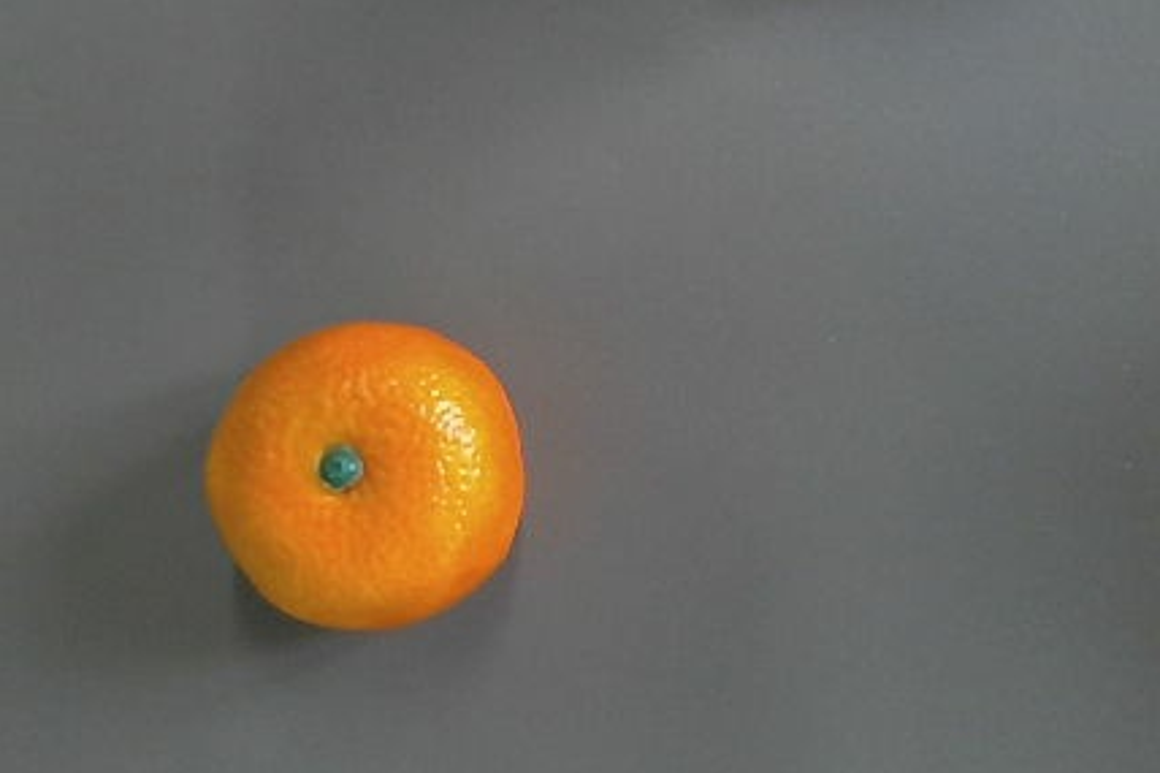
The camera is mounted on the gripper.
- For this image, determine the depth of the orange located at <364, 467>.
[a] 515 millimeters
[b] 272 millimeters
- [b] 272 millimeters
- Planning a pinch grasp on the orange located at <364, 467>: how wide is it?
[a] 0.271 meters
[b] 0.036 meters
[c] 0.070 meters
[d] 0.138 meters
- [c] 0.070 meters
